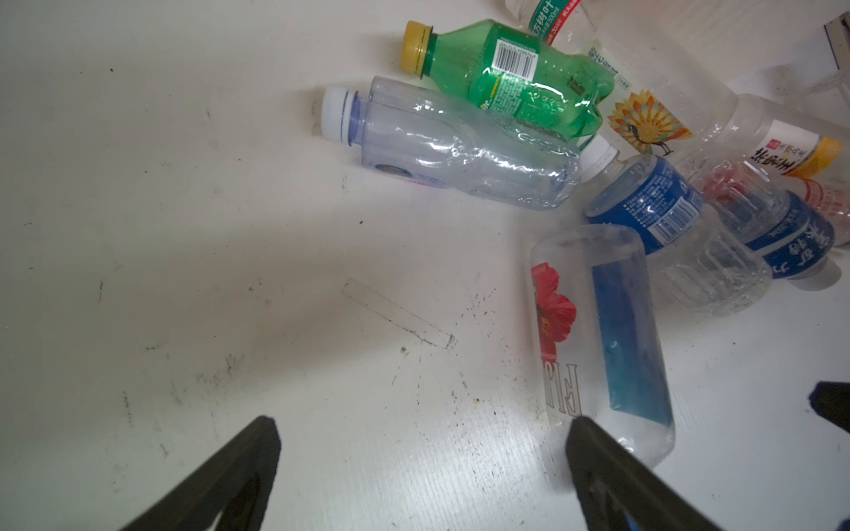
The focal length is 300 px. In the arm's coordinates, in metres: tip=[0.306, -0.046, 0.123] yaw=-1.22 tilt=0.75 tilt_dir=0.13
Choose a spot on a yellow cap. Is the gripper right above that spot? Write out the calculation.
Yellow cap: at (417, 34)
Where the gripper would land: (387, 390)
Error right in the picture ≈ 0.010 m
Error up in the picture ≈ 0.224 m
Picture right, in the arm's axes = (cos(yaw), sin(yaw)) = (cos(-1.22), sin(-1.22)) = (0.344, -0.939)
Picture up, in the arm's axes = (-sin(yaw), cos(yaw)) = (0.939, 0.344)
Move = error right * picture right + error up * picture up = 0.010 * (0.344, -0.939) + 0.224 * (0.939, 0.344) = (0.214, 0.068) m
Goal = tip + move = (0.306, -0.046) + (0.214, 0.068) = (0.520, 0.022) m
Distance to move = sqrt(0.214^2 + 0.068^2) = 0.225 m
Lined up (within 0.02 m)? 0.225 >= 0.02, so no
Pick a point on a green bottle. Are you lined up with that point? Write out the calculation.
Green bottle: at (491, 65)
Where the gripper would land: (387, 390)
Error right in the picture ≈ 0.059 m
Error up in the picture ≈ 0.200 m
Picture right, in the arm's axes = (cos(yaw), sin(yaw)) = (cos(-1.22), sin(-1.22)) = (0.344, -0.939)
Picture up, in the arm's axes = (-sin(yaw), cos(yaw)) = (0.939, 0.344)
Move = error right * picture right + error up * picture up = 0.059 * (0.344, -0.939) + 0.200 * (0.939, 0.344) = (0.208, 0.013) m
Goal = tip + move = (0.306, -0.046) + (0.208, 0.013) = (0.514, -0.033) m
Distance to move = sqrt(0.208^2 + 0.013^2) = 0.208 m
Lined up (within 0.02 m)? 0.208 >= 0.02, so no
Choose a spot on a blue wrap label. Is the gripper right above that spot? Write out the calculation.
Blue wrap label: at (659, 211)
Where the gripper would land: (387, 390)
Error right in the picture ≈ 0.181 m
Error up in the picture ≈ 0.111 m
Picture right, in the arm's axes = (cos(yaw), sin(yaw)) = (cos(-1.22), sin(-1.22)) = (0.344, -0.939)
Picture up, in the arm's axes = (-sin(yaw), cos(yaw)) = (0.939, 0.344)
Move = error right * picture right + error up * picture up = 0.181 * (0.344, -0.939) + 0.111 * (0.939, 0.344) = (0.166, -0.132) m
Goal = tip + move = (0.306, -0.046) + (0.166, -0.132) = (0.472, -0.178) m
Distance to move = sqrt(0.166^2 + (-0.132)^2) = 0.212 m
Lined up (within 0.02 m)? 0.212 >= 0.02, so no
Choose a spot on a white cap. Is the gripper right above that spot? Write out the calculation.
White cap: at (338, 100)
Where the gripper would land: (387, 390)
Error right in the picture ≈ -0.041 m
Error up in the picture ≈ 0.167 m
Picture right, in the arm's axes = (cos(yaw), sin(yaw)) = (cos(-1.22), sin(-1.22)) = (0.344, -0.939)
Picture up, in the arm's axes = (-sin(yaw), cos(yaw)) = (0.939, 0.344)
Move = error right * picture right + error up * picture up = -0.041 * (0.344, -0.939) + 0.167 * (0.939, 0.344) = (0.143, 0.096) m
Goal = tip + move = (0.306, -0.046) + (0.143, 0.096) = (0.449, 0.050) m
Distance to move = sqrt(0.143^2 + 0.096^2) = 0.172 m
Lined up (within 0.02 m)? 0.172 >= 0.02, so no
